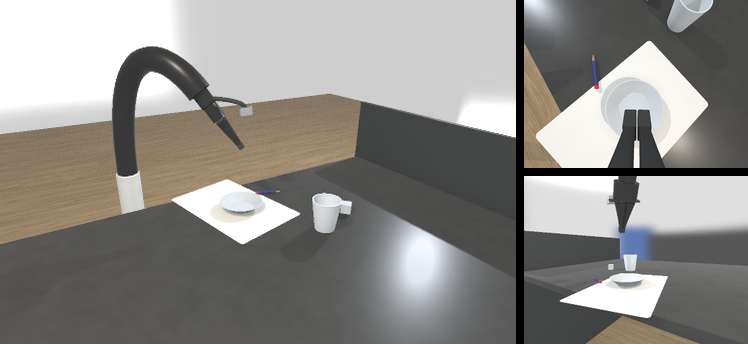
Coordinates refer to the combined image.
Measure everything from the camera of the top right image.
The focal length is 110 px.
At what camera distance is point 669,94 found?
31.6 centimetres

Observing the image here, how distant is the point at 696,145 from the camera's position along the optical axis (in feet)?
1.006

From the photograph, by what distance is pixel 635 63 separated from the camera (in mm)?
317

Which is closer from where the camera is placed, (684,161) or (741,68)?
(684,161)

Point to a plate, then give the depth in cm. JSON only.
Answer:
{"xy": [633, 100], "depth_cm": 29.8}

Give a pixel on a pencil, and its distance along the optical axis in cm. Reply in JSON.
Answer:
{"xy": [595, 73], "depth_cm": 29.0}

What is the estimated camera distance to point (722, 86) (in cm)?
34.1

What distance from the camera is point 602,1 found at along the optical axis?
0.332 meters

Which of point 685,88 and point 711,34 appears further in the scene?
point 711,34

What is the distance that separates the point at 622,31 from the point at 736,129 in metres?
0.431

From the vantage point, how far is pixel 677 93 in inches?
12.58

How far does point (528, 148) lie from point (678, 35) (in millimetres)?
1309

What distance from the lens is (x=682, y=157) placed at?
0.977 feet

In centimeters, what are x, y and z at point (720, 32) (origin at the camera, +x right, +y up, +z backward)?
(27.1, 16.6, -36.6)

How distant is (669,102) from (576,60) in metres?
0.273

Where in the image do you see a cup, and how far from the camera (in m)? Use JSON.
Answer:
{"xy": [685, 15], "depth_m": 0.267}

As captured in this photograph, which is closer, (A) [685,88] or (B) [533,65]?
(A) [685,88]

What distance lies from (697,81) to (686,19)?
0.557 ft

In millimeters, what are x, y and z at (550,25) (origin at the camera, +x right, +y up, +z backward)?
(-227, 156, -304)

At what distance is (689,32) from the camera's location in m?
0.352
